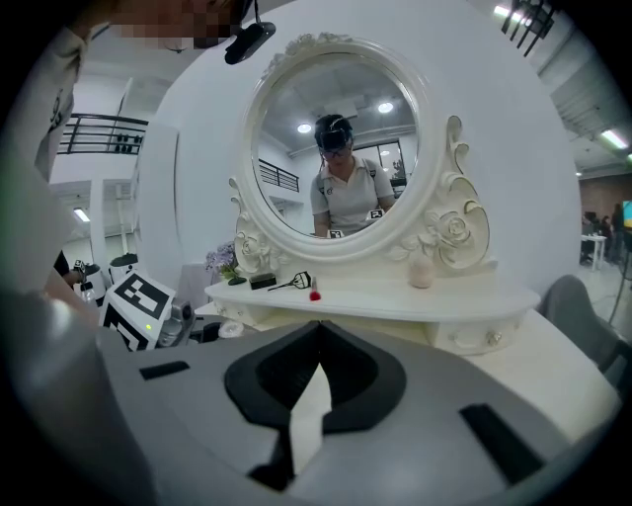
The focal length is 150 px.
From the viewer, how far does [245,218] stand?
40.4cm

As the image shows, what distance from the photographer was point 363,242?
287mm

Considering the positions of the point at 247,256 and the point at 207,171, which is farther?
the point at 207,171

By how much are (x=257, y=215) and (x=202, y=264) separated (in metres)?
0.490

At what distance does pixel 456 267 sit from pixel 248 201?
0.520 metres

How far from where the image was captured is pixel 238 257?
0.445 m

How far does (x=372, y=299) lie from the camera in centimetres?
23.0

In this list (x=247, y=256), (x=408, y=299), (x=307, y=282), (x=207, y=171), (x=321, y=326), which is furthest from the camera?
(x=207, y=171)

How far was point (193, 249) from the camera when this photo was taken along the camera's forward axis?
2.248 ft

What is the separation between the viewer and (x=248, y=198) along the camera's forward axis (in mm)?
385

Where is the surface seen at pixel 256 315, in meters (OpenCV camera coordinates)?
(-0.156, 0.165, 0.334)

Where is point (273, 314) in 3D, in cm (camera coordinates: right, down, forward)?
(-12.5, 17.8, 37.5)

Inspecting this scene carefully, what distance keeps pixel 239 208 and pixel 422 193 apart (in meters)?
0.473

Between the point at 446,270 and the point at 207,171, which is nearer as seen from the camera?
the point at 446,270

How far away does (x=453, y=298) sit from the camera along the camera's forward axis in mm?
178

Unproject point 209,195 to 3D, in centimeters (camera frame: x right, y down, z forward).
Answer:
(-47.3, -23.4, 53.8)

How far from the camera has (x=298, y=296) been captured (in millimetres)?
276

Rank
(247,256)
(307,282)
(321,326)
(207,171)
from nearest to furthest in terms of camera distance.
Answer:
1. (321,326)
2. (307,282)
3. (247,256)
4. (207,171)

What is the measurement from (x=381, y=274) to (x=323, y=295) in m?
0.131

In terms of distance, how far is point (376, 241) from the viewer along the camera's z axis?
27.8cm

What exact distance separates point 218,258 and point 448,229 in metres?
0.626

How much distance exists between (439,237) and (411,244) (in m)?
0.056

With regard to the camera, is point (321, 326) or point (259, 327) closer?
point (321, 326)
